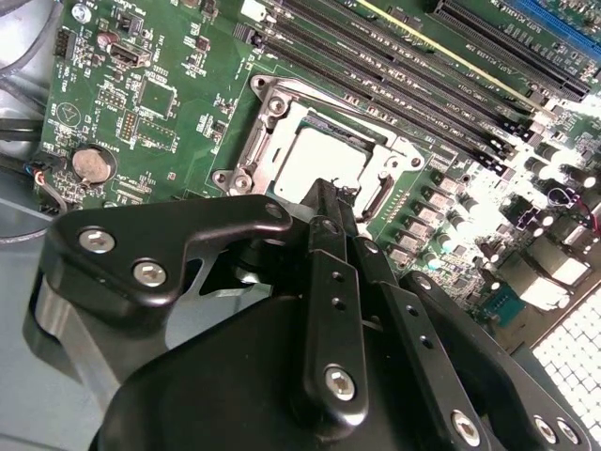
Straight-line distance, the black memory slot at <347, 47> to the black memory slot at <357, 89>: 20mm.
